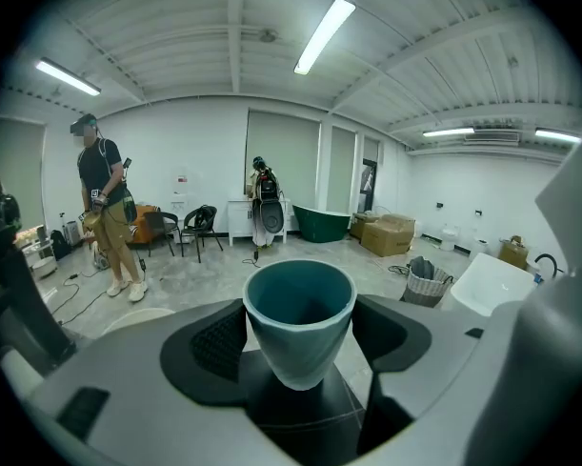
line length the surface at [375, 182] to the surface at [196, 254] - 4.44 m.
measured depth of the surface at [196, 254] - 1.91 m.
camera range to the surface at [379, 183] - 3.40 m.
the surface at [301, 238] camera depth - 2.83 m.
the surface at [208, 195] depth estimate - 2.40 m.
